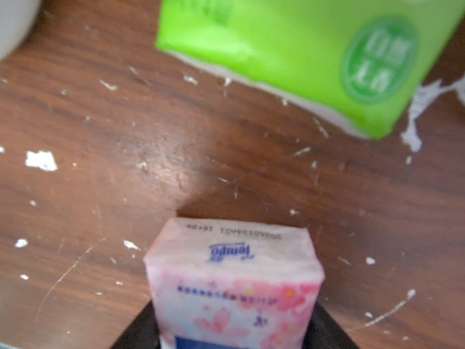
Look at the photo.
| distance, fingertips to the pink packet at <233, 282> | 4 cm |
